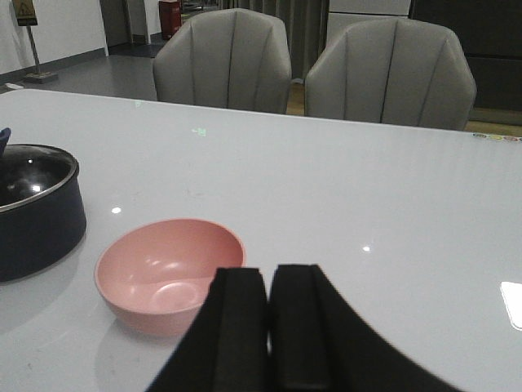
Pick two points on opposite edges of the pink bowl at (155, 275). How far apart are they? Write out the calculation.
Real size ≈ 13.0 cm
Opposite edges: (120, 319), (206, 221)
Size in pixels = sqrt((206 - 120)^2 + (319 - 221)^2) = 130 px
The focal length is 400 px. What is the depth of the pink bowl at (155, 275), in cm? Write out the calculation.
Depth = focal length * real size / size in pixels = 400 * 13.0 / 130 = 40.0 cm
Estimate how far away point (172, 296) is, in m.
0.395
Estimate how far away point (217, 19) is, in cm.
136.0
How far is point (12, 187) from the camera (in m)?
0.506
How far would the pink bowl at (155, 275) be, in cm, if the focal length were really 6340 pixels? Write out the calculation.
Depth = focal length * real size / size in pixels = 6340 * 13.0 / 130 = 634.0 cm
